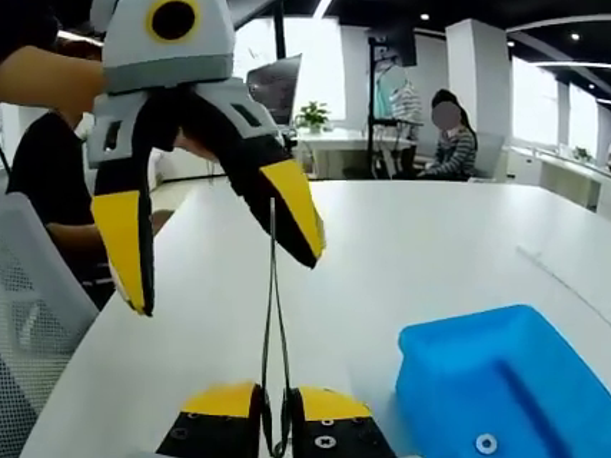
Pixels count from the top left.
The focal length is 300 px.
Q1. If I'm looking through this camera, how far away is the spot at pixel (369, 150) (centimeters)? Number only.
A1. 196.2

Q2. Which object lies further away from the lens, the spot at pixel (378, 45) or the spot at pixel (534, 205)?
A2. spot at pixel (378, 45)

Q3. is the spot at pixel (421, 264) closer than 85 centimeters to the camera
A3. yes

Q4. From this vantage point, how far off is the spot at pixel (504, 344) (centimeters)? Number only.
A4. 18.7

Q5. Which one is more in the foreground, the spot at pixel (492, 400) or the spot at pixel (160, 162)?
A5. spot at pixel (492, 400)

